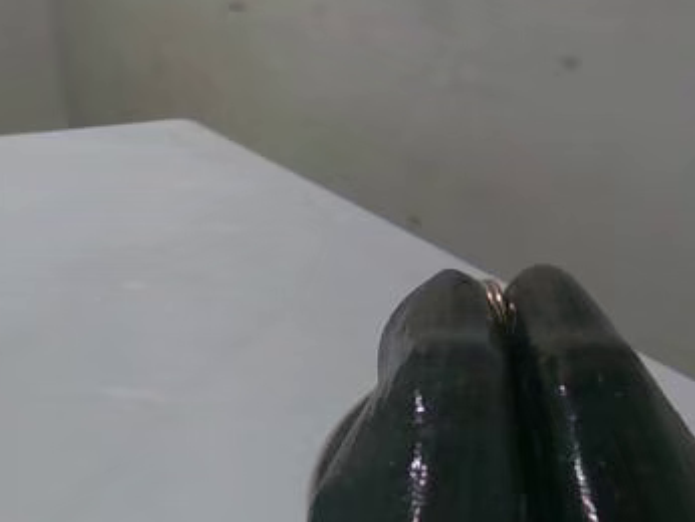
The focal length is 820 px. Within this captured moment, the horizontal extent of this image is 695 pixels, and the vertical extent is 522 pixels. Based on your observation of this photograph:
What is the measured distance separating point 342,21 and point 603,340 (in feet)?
2.625

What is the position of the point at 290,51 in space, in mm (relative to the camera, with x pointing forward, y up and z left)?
(916, 234, 62)

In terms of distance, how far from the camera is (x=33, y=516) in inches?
11.96

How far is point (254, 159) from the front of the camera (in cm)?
81.1

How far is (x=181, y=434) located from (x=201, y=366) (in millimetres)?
61

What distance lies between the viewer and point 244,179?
2.537 feet

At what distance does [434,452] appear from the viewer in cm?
6.3

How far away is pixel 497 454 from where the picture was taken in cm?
6.4

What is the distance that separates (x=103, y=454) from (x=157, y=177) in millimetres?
480

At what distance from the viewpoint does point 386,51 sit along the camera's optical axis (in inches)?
31.35

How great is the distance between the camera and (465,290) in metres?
0.089

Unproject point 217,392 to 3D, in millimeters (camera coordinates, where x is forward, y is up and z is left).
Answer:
(387, -61, 59)

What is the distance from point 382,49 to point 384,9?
3.8 cm

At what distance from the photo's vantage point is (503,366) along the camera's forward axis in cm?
7.4

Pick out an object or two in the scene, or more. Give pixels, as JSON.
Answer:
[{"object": "thin metal key ring", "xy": [495, 300]}]
